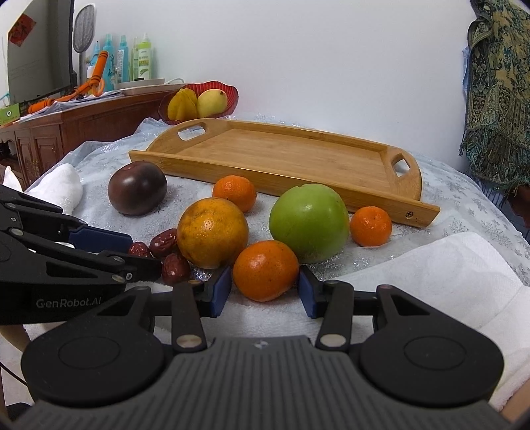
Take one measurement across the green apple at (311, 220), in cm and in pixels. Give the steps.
True size ≈ 5.7 cm
Endpoints: (282, 195), (342, 248)
Size in the image = √((342 − 282)² + (248 − 195)²) = 80 px
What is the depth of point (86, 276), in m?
0.09
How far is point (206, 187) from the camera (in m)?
0.28
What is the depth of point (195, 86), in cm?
67.1
